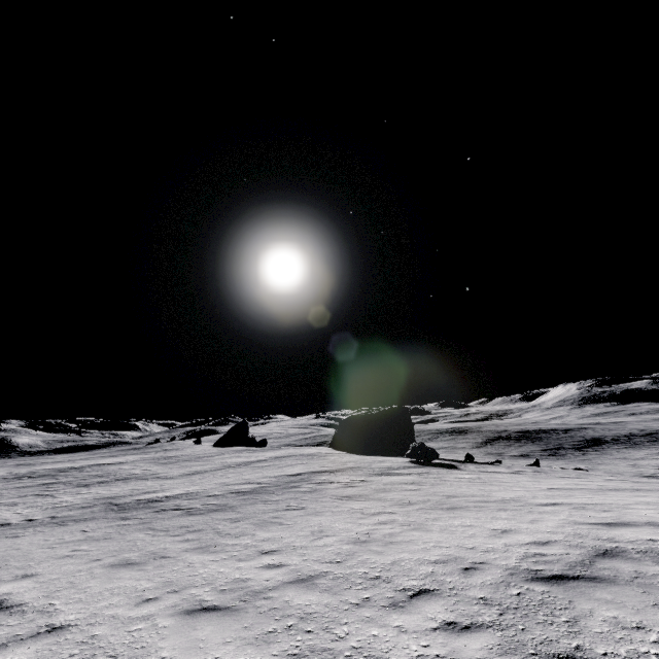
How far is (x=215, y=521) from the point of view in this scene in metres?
11.7

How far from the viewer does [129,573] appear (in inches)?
293

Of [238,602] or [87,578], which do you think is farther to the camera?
[87,578]

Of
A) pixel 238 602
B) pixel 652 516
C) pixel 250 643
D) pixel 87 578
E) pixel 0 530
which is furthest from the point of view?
pixel 0 530

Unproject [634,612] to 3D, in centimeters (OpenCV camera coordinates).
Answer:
(406, 376, 438)

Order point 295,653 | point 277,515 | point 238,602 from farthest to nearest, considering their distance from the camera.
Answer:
point 277,515 → point 238,602 → point 295,653

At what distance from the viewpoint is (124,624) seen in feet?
16.8

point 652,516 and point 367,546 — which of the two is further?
point 652,516

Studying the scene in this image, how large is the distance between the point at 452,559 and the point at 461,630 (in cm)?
256

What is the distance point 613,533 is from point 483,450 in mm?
66924

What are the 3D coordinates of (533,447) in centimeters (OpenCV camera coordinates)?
(4179, 2411, 6738)

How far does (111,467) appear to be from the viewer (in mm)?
41312

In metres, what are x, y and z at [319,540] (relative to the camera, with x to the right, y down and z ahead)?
(-0.25, 5.40, 8.45)

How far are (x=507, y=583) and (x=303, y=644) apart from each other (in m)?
3.49

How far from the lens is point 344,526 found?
9758 millimetres

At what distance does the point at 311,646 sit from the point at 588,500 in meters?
11.3

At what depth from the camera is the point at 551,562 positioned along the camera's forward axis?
6.10 m

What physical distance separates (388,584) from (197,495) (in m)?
15.2

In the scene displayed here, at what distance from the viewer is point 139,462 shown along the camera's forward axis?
45062mm

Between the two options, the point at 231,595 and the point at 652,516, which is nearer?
the point at 231,595

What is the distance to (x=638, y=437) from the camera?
6938cm

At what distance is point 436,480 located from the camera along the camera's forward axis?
17.0 m

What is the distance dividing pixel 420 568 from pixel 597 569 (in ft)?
9.75
